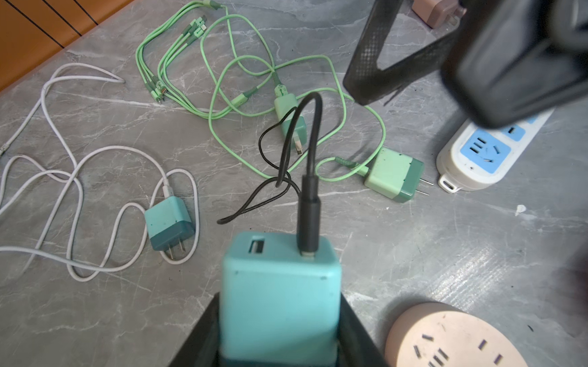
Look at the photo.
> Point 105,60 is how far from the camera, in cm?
33.8 centimeters.
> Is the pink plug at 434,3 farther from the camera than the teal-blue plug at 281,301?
Yep.
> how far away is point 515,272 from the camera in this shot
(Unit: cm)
23.2 centimeters.
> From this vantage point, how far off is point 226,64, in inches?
12.5 inches.
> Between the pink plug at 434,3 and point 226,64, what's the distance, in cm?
28.0 centimeters.
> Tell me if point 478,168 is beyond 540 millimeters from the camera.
Nope.
